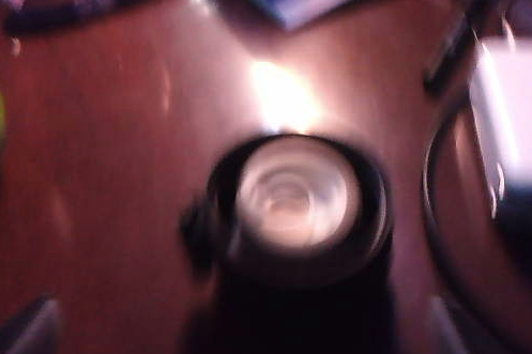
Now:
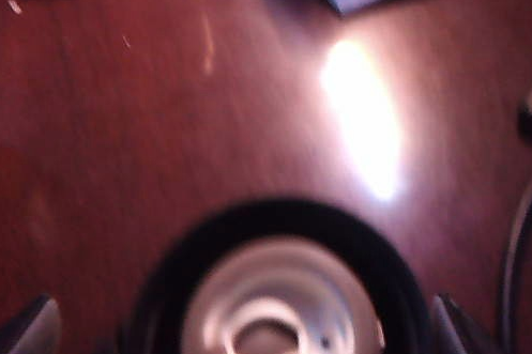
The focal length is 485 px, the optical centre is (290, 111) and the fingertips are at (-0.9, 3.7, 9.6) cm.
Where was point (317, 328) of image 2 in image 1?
[319, 191]
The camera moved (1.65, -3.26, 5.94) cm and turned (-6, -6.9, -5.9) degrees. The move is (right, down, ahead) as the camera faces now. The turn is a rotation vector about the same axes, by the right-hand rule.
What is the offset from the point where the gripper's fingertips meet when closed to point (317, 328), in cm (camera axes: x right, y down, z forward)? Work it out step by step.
Match in image 1: (319, 191)
Lens distortion: small
Without the rotation = (319, 191) rotated by (6, 6.9, 5.9) degrees = (372, 146)
Disparity in y = 146 - 328 = -182 px
Pixels from centre = 146 - 111 = 35 px
Depth = (focal length × move down - pixels from centre × move ahead) / disparity = (485 × (-3.26) - 35 × 5.94) / (-182) = (-1581.1 - 207.9) / (-182) = -1789 / (-182) = 9.8 cm
Right of the camera = (x - centre x) × depth / focal length = (317 - 290) × 9.8 / 485 = 0.5 cm
Down from the camera = (y - centre y) × depth / focal length = (328 - 111) × 9.8 / 485 = 4.4 cm
Offset = (right, down, depth) - fingertips = (0.5, 4.4, 9.8) - (-0.9, 3.7, 9.6) = (1.4, 0.7, 0.2) cm
Between the fingers? yes
